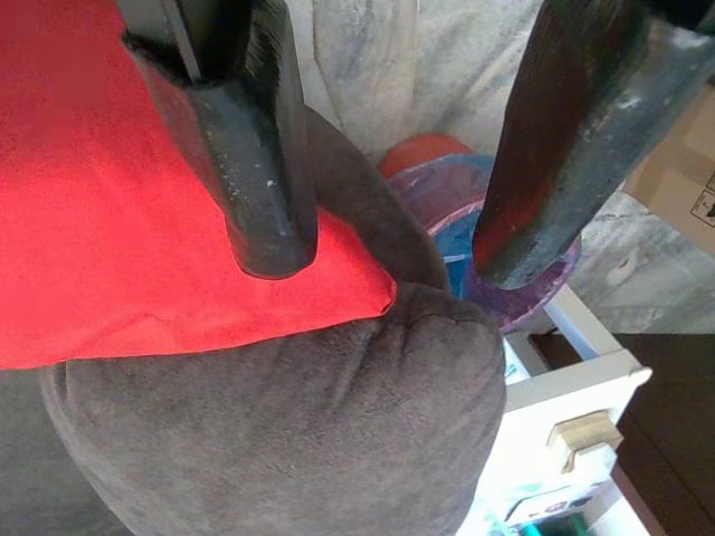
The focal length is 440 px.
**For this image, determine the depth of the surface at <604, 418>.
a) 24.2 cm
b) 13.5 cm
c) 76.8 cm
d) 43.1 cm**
c

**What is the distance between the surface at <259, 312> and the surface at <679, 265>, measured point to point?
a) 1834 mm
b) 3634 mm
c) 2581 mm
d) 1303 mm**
d

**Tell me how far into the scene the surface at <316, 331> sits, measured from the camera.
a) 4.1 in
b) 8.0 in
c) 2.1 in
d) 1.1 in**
b

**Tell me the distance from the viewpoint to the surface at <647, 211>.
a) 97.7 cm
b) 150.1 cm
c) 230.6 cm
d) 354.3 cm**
a

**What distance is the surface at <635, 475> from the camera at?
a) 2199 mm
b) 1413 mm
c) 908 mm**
c

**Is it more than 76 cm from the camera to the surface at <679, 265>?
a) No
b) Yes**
b

